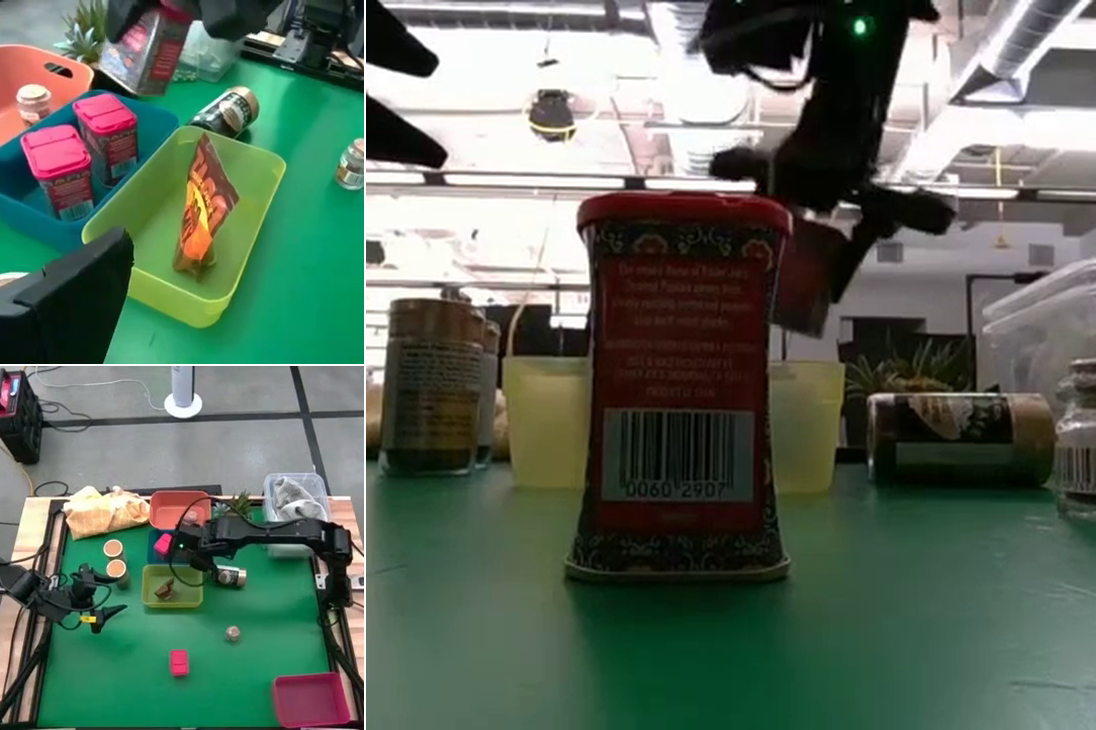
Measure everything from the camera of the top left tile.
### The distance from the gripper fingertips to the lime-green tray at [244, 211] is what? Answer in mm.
267 millimeters away.

